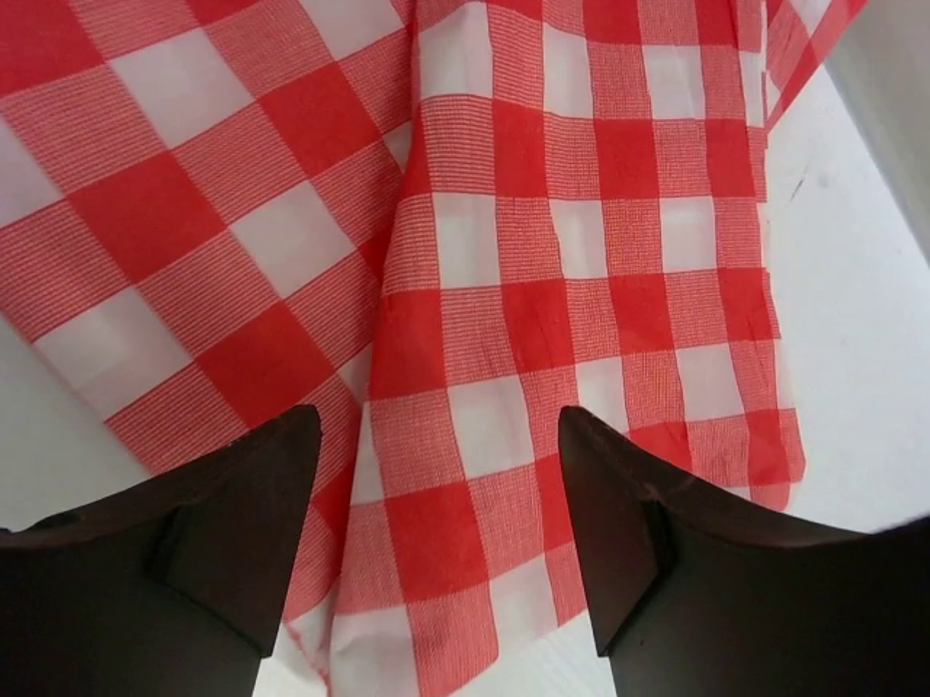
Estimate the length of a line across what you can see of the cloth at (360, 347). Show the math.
True size ~ 27.7 cm
Edges: (35, 347), (778, 347)
Apparent size = 778 - 35 = 743 px
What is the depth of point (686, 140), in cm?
23.7
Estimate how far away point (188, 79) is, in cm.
18.0
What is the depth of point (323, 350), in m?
0.186
